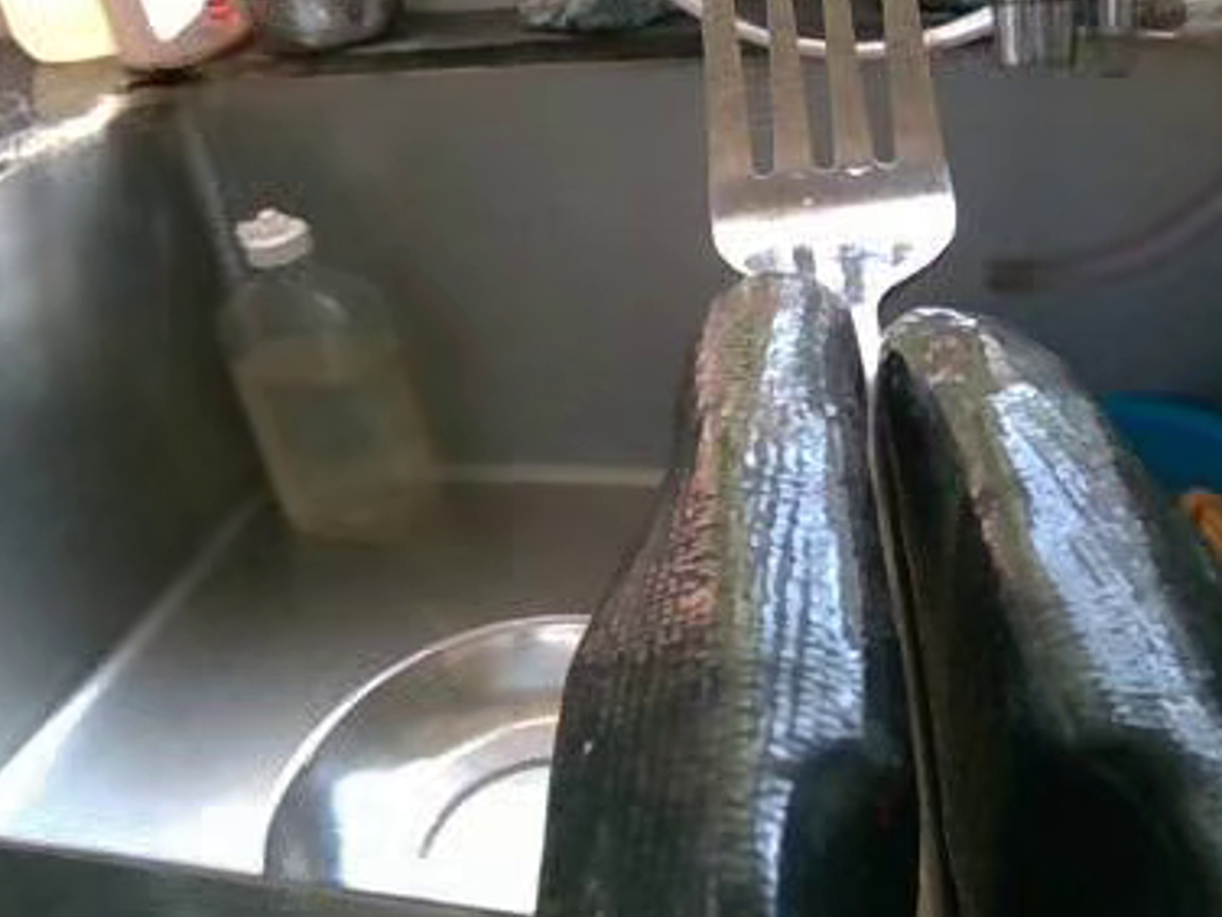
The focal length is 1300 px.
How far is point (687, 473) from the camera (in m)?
0.072
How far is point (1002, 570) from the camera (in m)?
0.065
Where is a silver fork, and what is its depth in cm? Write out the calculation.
Location: (856, 219)
Opposite edges: (708, 135), (934, 109)
Size in pixels = √((934 − 708)² + (135 − 109)²) = 227 px
Real size ≈ 2.4 cm
Depth = focal length × real size / size in pixels = 1300 × 2.4 / 227 = 13.7 cm
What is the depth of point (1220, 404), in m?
0.550
